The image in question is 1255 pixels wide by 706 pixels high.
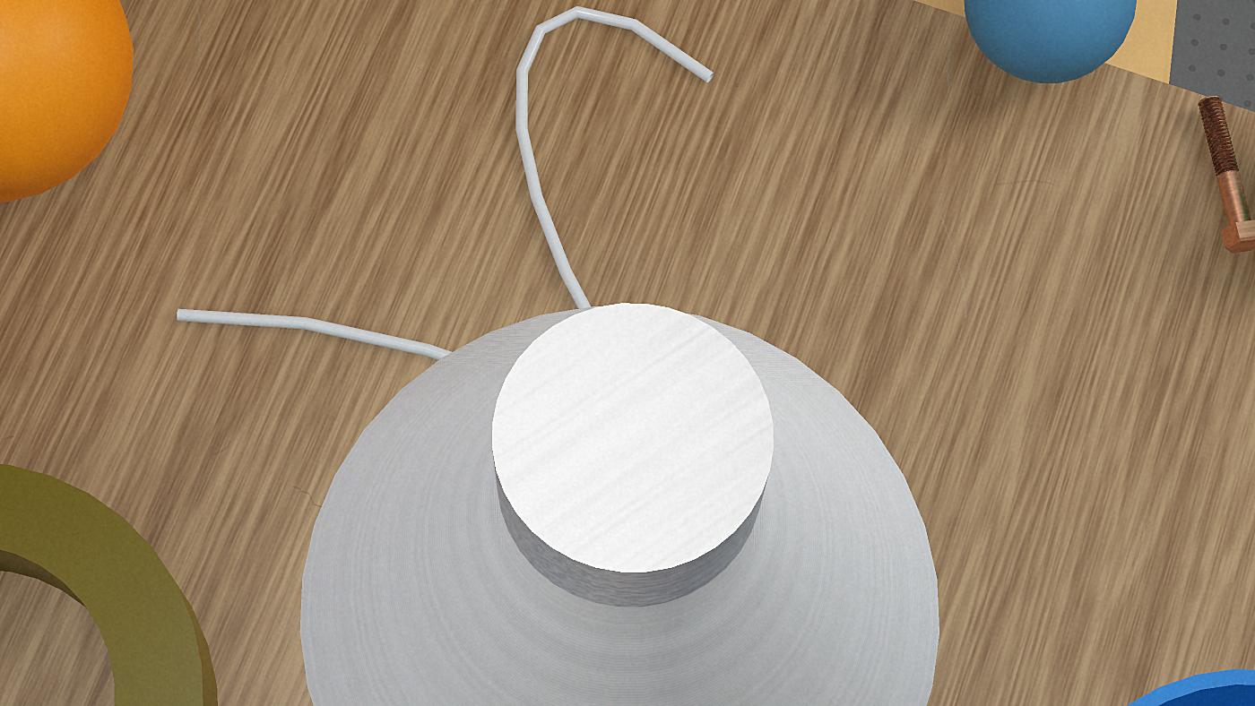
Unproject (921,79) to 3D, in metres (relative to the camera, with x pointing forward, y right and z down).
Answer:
(0.611, 0.076, -0.071)

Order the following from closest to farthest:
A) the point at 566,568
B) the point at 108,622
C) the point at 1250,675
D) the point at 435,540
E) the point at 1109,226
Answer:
the point at 566,568 → the point at 435,540 → the point at 1250,675 → the point at 108,622 → the point at 1109,226

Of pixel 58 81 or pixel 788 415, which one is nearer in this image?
pixel 788 415

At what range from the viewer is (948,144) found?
60.5 centimetres

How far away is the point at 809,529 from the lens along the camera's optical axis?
0.288 metres

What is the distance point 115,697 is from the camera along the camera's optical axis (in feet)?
1.738

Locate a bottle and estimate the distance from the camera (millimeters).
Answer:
[619, 531], 248 millimeters

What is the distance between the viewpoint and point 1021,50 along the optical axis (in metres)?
0.583

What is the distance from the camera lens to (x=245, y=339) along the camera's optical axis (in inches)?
22.99

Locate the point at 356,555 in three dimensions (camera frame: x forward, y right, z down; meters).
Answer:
(0.310, -0.036, 0.027)

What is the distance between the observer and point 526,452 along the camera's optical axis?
0.823 feet

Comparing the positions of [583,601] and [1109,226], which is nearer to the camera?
[583,601]

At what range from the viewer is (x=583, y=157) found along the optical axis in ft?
1.974

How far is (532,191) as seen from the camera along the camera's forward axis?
1.953ft

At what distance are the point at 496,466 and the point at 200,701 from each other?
0.298m

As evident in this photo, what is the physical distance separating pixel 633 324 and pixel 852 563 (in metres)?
0.059

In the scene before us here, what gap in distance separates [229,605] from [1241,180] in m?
0.272

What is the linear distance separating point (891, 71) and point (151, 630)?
0.235m
